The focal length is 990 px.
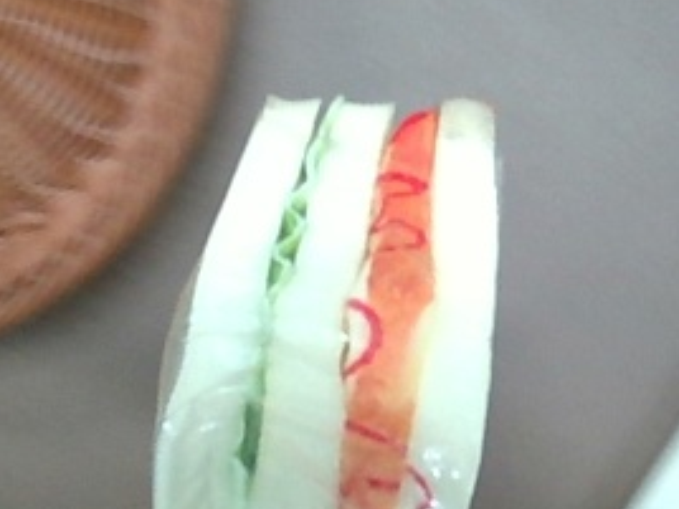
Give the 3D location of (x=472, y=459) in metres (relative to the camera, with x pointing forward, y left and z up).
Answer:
(0.131, -0.018, -0.028)

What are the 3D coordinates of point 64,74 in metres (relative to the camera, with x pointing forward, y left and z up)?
(0.402, 0.110, 0.071)

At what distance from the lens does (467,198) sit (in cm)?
15.4

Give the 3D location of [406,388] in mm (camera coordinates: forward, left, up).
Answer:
(135, -9, -19)

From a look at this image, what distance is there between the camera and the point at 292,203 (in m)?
0.156

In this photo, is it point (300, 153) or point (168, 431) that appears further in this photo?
point (300, 153)

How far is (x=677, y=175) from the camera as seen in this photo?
1.315 feet

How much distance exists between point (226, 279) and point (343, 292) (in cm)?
1.8

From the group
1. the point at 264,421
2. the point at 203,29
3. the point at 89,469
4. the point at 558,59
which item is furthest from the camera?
the point at 89,469

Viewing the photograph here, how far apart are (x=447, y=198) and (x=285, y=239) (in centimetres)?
2.6

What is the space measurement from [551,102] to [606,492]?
0.546 ft

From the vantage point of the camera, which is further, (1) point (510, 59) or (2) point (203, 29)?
(1) point (510, 59)

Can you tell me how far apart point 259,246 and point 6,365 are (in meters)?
0.313

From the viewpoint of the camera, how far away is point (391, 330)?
0.138 m

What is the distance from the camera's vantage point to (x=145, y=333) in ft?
1.385

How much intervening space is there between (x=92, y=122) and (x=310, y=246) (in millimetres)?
275

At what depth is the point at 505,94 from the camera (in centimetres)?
40.4

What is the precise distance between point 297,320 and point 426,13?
11.35 inches

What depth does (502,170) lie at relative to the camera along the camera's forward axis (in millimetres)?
407

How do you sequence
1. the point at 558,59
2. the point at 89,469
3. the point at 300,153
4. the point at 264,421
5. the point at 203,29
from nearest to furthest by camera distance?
the point at 264,421, the point at 300,153, the point at 203,29, the point at 558,59, the point at 89,469

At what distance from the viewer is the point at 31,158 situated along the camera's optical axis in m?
0.407

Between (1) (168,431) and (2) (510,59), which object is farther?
(2) (510,59)

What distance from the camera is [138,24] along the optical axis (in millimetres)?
397
